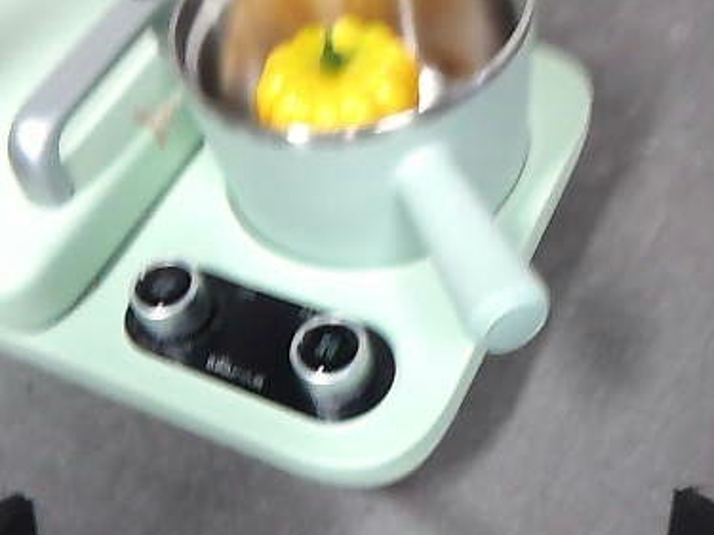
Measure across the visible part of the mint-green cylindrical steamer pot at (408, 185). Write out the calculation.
Real size ≈ 14.2 cm
Edge pixels: (201, 125), (527, 114)
Size in the image = √((527 − 201)² + (125 − 114)²) = 326 px
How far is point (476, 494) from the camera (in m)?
0.387
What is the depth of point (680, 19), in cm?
53.4
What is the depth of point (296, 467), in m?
0.357
